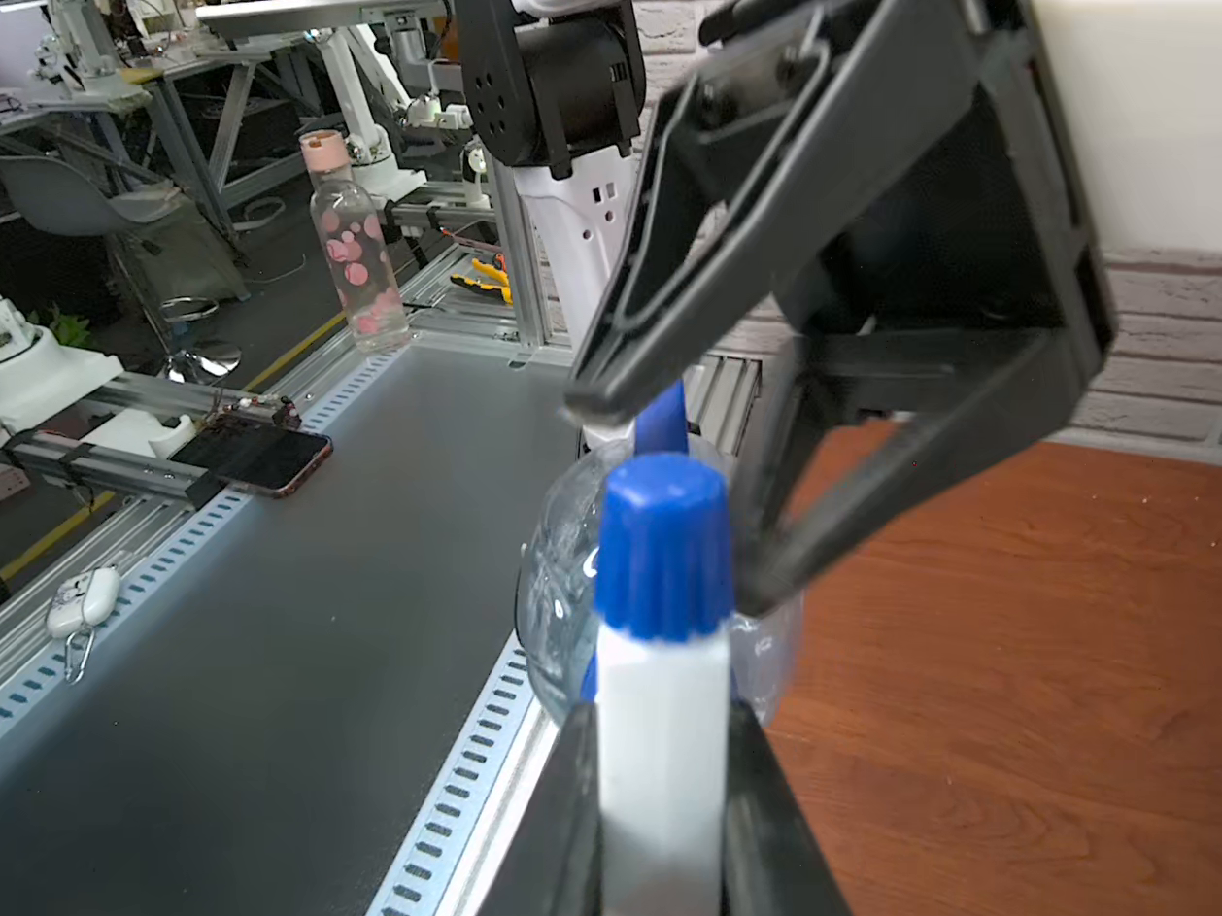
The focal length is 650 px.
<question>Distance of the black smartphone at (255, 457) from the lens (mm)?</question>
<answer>About 712 millimeters.</answer>
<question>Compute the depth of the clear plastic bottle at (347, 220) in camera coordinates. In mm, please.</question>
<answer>About 788 millimeters.</answer>
